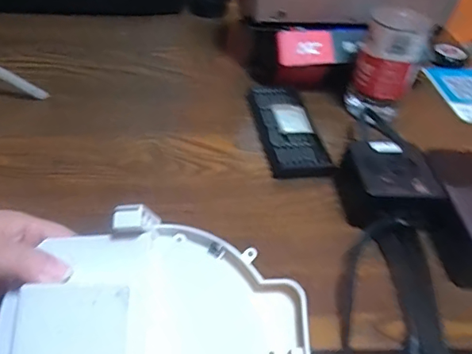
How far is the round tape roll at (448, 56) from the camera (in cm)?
70.8
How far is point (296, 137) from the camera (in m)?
0.552
